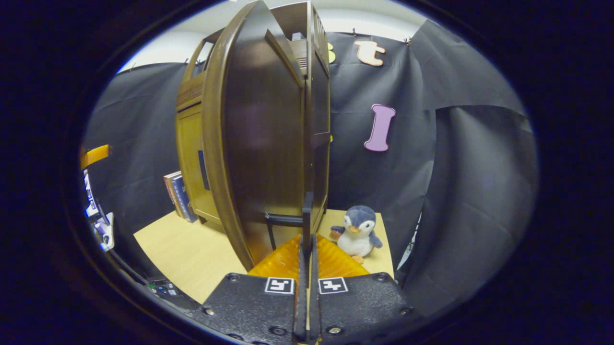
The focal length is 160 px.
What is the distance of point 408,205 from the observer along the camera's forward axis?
2.799 ft

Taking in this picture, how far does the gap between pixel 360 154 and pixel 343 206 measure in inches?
16.12

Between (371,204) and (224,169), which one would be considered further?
(371,204)

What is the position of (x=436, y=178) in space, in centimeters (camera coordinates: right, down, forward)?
(69.2, 1.2, 60.6)

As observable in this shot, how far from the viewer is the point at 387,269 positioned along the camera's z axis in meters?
0.372

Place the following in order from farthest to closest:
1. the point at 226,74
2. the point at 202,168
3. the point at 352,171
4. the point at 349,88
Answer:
the point at 352,171 > the point at 349,88 > the point at 202,168 > the point at 226,74

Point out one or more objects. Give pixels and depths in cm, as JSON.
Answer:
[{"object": "wooden floor", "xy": [192, 254], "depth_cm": 41.0}, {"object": "handle", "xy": [307, 215], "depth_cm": 11.2}]

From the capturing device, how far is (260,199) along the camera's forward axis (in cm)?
14.3

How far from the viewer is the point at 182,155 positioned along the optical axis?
1.514 ft

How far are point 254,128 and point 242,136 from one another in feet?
0.068

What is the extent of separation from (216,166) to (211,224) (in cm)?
76.7

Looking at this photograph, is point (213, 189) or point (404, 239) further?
point (404, 239)

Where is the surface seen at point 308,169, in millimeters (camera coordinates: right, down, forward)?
(2, -16, 333)

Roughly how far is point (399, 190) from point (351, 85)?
79.6 cm

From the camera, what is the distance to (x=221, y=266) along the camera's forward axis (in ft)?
1.262

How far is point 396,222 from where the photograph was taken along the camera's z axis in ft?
3.007

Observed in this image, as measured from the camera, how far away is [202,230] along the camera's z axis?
584mm

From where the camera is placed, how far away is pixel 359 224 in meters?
0.403
